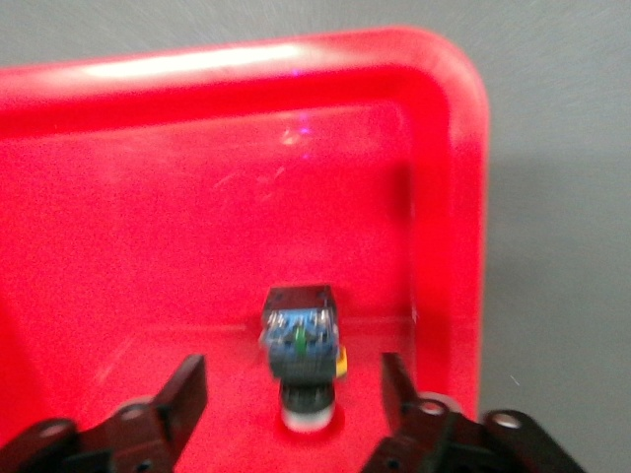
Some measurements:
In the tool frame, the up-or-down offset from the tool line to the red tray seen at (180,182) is 88 millimeters up.
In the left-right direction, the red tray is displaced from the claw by 57 millimeters left.
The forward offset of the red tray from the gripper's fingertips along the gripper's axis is 29 millimeters.
